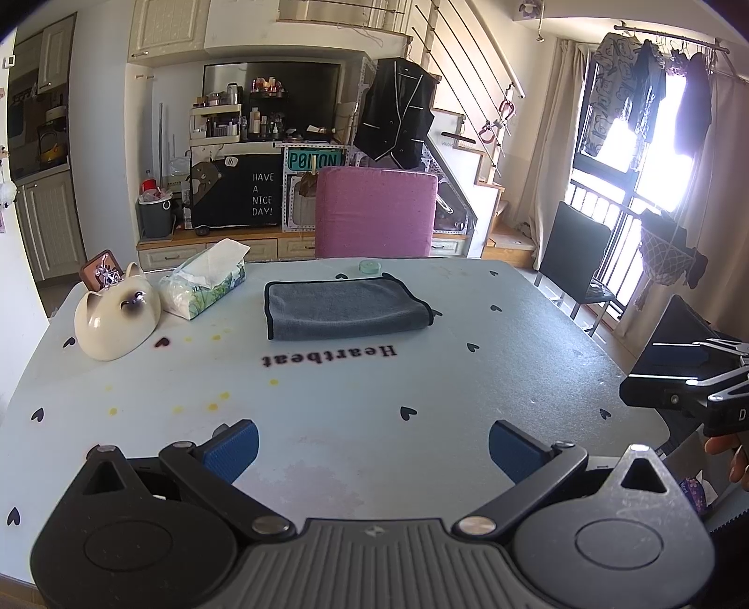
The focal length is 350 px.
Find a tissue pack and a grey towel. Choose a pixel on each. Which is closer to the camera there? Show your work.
Tissue pack: pixel (214, 271), depth ≈ 60.8 cm
Grey towel: pixel (378, 305), depth ≈ 67.4 cm
Compare the depths: 60.8 < 67.4
Closer: tissue pack
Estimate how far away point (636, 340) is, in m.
2.03
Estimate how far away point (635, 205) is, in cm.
200.7
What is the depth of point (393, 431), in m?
0.46
